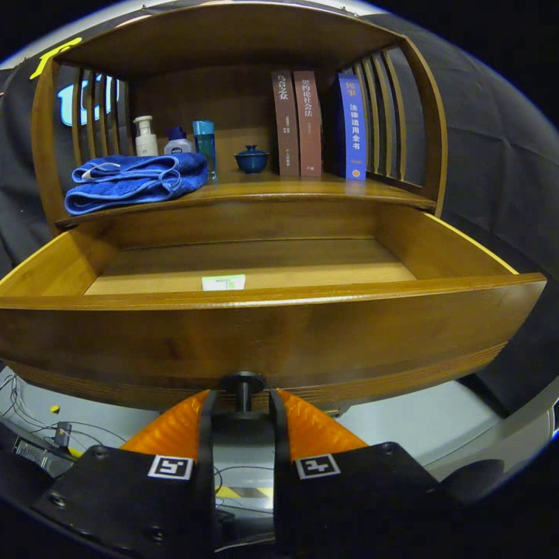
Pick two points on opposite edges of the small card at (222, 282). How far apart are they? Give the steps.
True size ~ 5.7 cm
Endpoints: (202, 283), (244, 281)
Size in the image = sqrt((244 - 202)**2 + (283 - 281)**2) = 42 px
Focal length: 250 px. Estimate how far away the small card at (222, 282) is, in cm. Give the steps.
Depth = focal length * true size / size in the image = 250 * 5.7 / 42 = 33.9 cm
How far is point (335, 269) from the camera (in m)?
0.344
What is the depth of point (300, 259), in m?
0.372
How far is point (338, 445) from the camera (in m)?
0.076
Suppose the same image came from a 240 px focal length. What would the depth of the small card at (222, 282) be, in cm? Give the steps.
Depth = focal length * true size / size in the image = 240 * 5.7 / 42 = 32.6 cm
